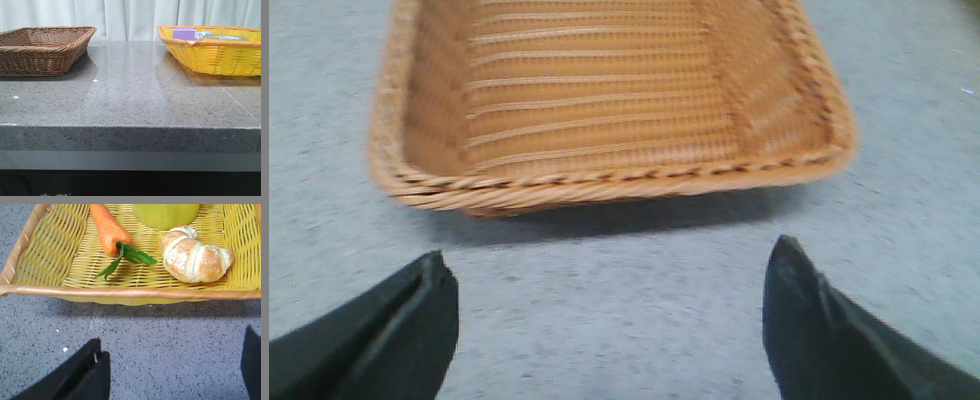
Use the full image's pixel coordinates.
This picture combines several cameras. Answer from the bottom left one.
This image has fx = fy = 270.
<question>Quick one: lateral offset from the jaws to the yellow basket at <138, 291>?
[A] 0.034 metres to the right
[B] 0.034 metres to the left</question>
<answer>[B]</answer>
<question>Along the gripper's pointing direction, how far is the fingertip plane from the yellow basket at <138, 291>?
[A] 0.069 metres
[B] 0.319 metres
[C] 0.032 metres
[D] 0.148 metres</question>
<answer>[D]</answer>
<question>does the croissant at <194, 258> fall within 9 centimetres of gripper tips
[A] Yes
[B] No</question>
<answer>[B]</answer>
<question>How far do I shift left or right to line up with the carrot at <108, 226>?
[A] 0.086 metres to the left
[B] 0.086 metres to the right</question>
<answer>[A]</answer>
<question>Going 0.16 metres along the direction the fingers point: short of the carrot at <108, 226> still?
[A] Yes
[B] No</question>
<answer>[A]</answer>
